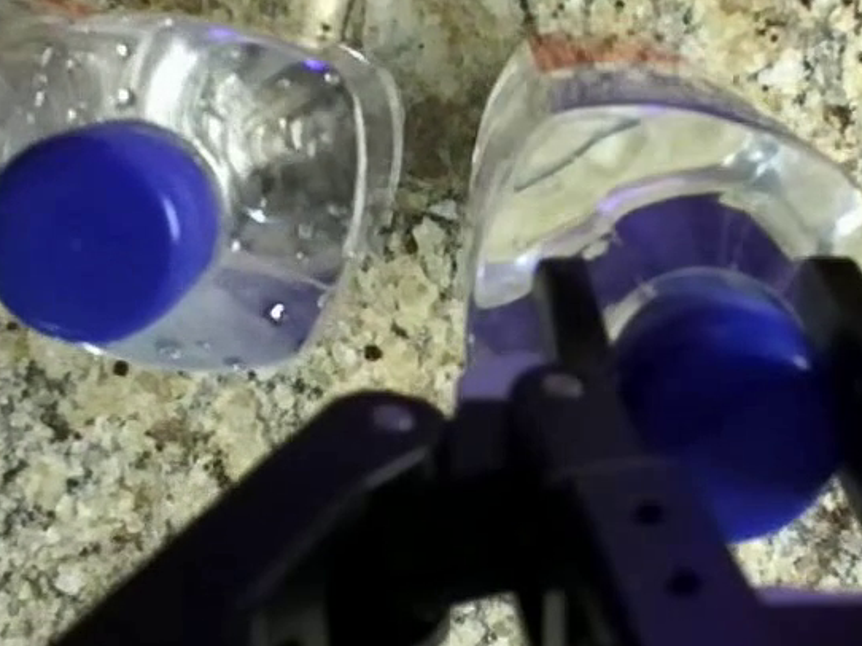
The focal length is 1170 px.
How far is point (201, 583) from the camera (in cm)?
9.5
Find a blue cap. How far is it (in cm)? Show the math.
Position in the image: (726, 411)
Edges: (648, 297), (817, 493)
Size in the image = √((817 - 648)² + (493 - 297)²) = 259 px
Real size ≈ 3.4 cm
Distance from the camera = focal length · real size / size in the image = 1170 · 3.4 / 259 = 15.4 cm
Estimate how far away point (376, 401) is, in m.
0.120
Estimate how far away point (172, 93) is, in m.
0.202
